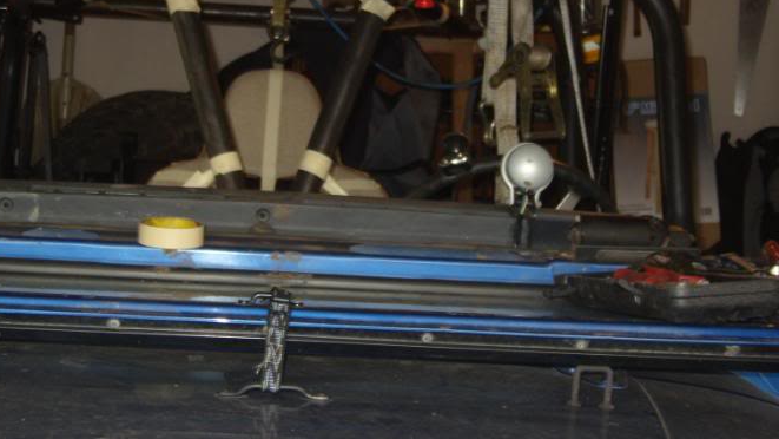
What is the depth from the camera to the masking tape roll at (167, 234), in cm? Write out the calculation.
Edge pixels: (137, 233), (204, 233)
Actual size across the view ≈ 8.4 cm
Apparent size = 204 - 137 = 67 px
Focal length ≈ 1690 px
Distance from the camera = focal length × actual size / apparent size = 1690 × 8.4 / 67 = 211.9 cm
